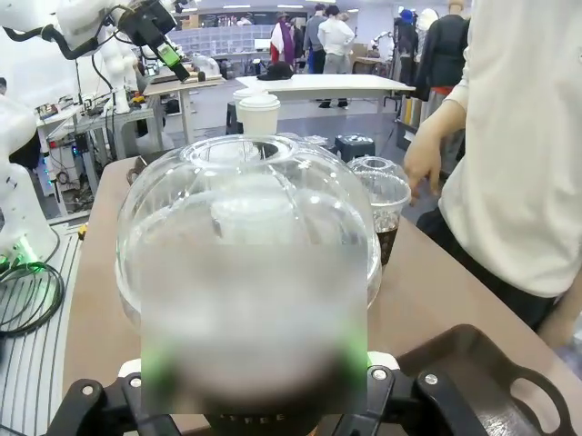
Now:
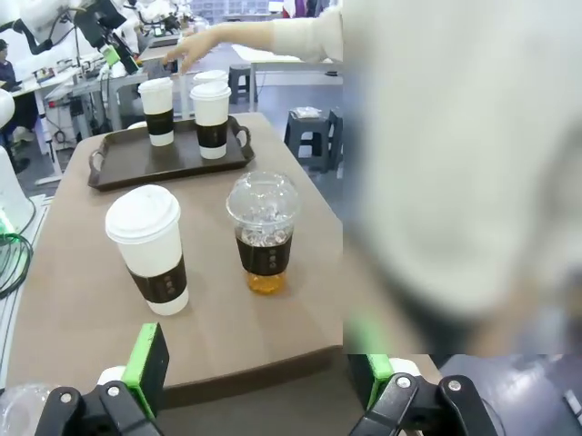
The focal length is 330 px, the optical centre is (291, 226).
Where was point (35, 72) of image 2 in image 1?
[38, 107]
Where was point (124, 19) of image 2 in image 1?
[173, 25]
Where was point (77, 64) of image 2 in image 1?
[79, 102]
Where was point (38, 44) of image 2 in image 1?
[73, 49]
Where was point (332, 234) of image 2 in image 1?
[406, 232]
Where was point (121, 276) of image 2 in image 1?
hidden
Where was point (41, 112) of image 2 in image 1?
[44, 150]
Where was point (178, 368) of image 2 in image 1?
hidden
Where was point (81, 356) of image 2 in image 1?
hidden
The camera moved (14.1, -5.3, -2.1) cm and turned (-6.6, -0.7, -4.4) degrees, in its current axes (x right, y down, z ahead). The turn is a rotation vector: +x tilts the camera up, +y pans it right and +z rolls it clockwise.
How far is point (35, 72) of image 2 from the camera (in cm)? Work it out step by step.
In image 1: (38, 107)
Lens distortion: too large to triangulate
Depth ≈ 158.5 cm
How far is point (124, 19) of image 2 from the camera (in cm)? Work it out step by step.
In image 1: (173, 25)
Lens distortion: too large to triangulate
Depth ≈ 49.3 cm
